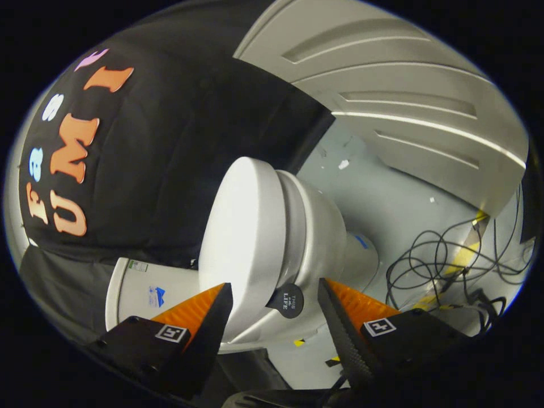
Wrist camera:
### Guess how far the pale floor near column 392, row 198 is from the lens.
421 mm

### Where along the depth axis is the white tank near column 137, row 289, counting from the camera?
391 mm

### Checking: how far is the grey ribbed panel near column 404, row 102 from my camera right now?
138 mm

### How much distance separates the camera from pixel column 156, row 174?
791 mm

### Say whether pixel column 208, row 106 is located less than 400 mm from the camera that shot this.
no

### Between pixel column 389, row 111 and pixel column 279, row 98, which is further from where the shot was taken?
pixel column 279, row 98

